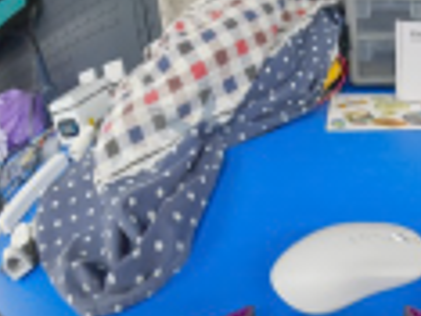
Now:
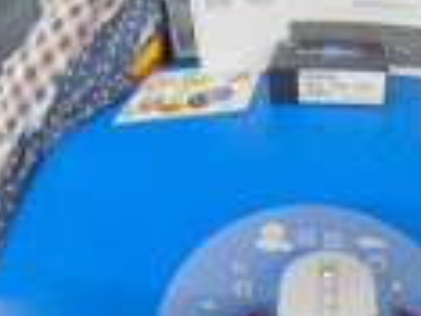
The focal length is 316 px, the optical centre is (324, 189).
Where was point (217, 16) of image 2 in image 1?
[420, 47]
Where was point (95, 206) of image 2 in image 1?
[375, 198]
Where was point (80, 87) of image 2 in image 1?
[280, 89]
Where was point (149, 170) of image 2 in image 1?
[418, 168]
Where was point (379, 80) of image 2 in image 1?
out of view
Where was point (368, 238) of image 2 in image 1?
out of view
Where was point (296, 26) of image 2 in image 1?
out of view
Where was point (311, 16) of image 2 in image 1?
out of view
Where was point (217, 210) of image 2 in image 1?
out of view
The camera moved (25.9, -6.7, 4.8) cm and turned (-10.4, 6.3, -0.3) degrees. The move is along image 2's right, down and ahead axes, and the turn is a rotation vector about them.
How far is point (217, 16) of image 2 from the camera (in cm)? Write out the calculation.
Match in image 1: (420, 47)
Lens distortion: too large to triangulate
Depth ≈ 37.7 cm
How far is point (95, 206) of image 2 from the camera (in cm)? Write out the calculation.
Match in image 1: (375, 198)
Lens distortion: too large to triangulate
Depth ≈ 26.7 cm
